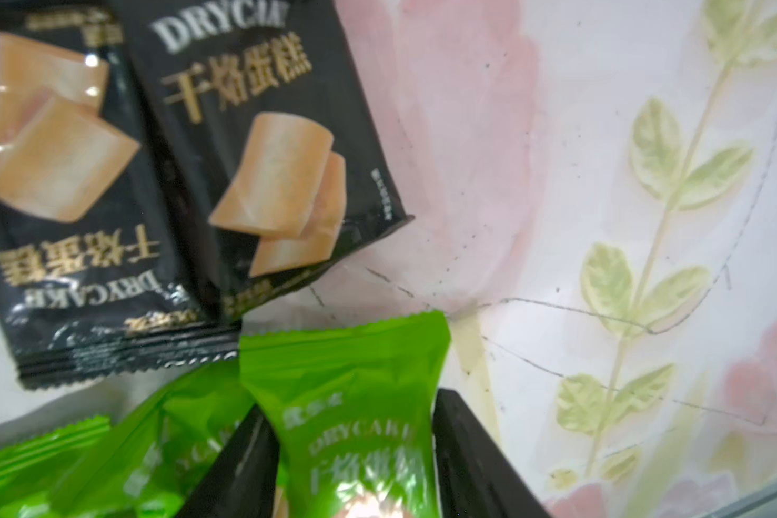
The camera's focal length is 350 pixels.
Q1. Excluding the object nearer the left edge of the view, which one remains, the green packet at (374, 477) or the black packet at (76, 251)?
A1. the green packet

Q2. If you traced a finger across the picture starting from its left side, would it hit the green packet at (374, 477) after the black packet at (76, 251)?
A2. yes

